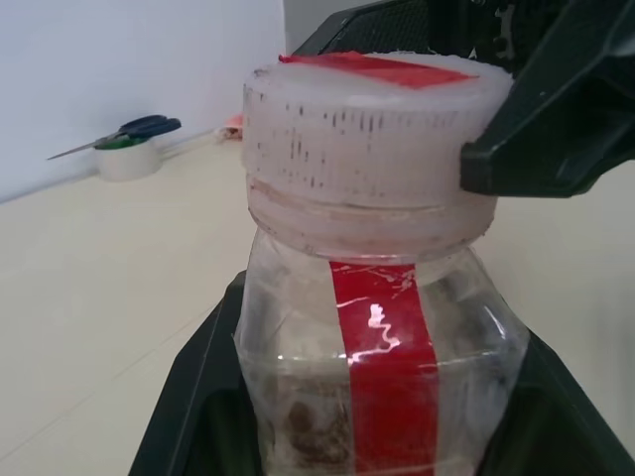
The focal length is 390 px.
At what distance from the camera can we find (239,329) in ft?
0.214

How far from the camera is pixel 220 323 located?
69 millimetres

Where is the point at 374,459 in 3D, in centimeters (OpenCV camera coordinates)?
(0.9, 3.4, 6.0)

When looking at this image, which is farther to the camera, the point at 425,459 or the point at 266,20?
the point at 266,20

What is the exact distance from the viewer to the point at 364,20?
0.095m

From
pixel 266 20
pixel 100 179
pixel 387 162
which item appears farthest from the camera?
pixel 266 20

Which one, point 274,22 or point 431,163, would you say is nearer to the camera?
point 431,163

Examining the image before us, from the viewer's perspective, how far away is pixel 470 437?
6.0cm

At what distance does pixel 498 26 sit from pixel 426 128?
0.235 feet

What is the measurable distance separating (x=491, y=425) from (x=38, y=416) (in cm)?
27.5

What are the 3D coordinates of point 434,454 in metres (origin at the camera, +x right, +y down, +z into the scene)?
(0.018, 0.033, 0.060)

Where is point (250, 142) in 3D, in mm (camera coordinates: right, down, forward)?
(-10, -16, 60)

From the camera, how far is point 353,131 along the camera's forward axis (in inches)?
2.07

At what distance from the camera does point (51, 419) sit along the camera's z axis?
0.765 ft

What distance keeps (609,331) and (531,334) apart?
26.5cm

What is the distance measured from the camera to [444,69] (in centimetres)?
6.1

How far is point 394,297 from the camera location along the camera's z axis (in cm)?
5.7

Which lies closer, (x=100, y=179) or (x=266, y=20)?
(x=100, y=179)

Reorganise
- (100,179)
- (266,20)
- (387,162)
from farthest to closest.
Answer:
(266,20)
(100,179)
(387,162)

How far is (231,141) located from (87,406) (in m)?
0.526

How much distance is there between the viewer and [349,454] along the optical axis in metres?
0.060

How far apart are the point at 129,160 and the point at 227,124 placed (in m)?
0.200

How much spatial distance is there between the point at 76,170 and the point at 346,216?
636 mm
